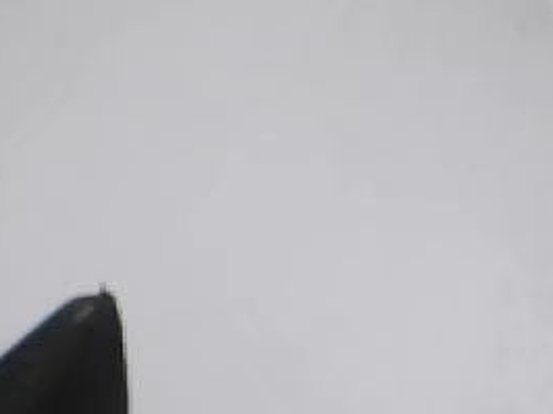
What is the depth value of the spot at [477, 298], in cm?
43.2 cm
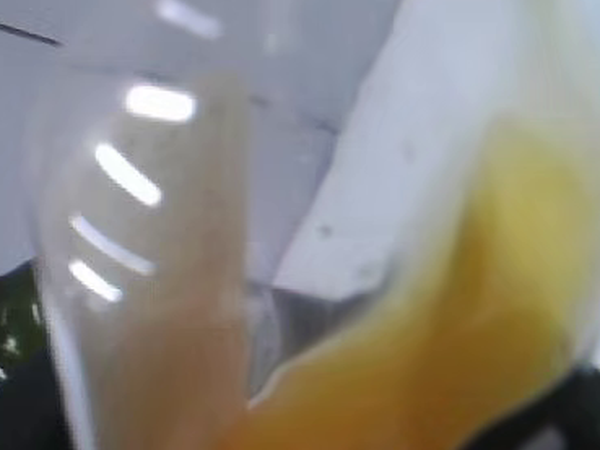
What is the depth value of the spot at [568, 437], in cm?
8.6 cm
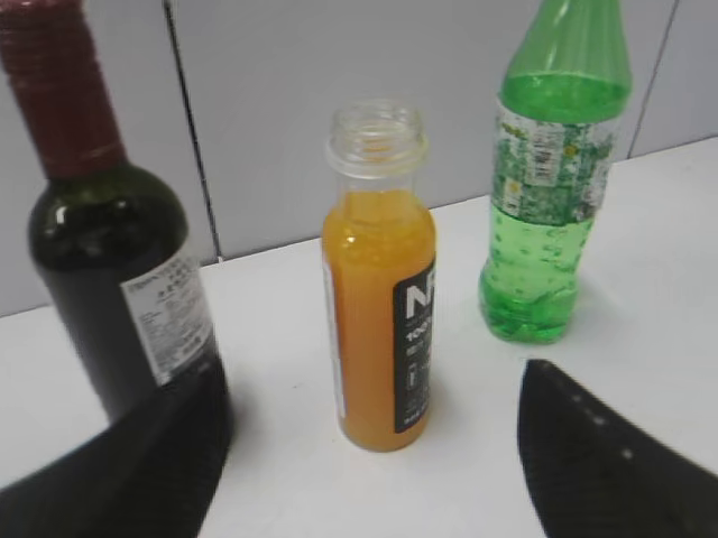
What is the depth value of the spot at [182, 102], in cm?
36.2 cm
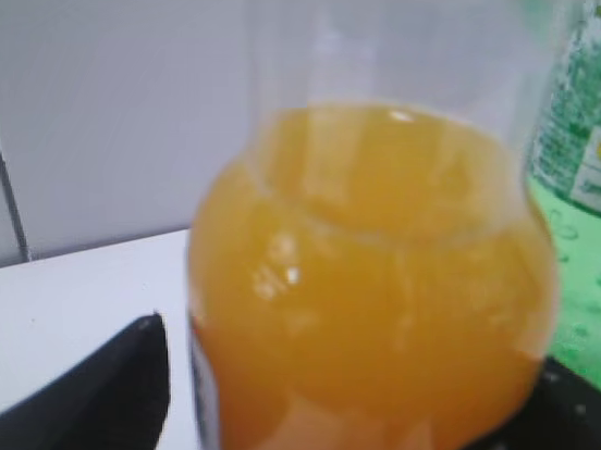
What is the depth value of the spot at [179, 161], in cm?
27.0 cm
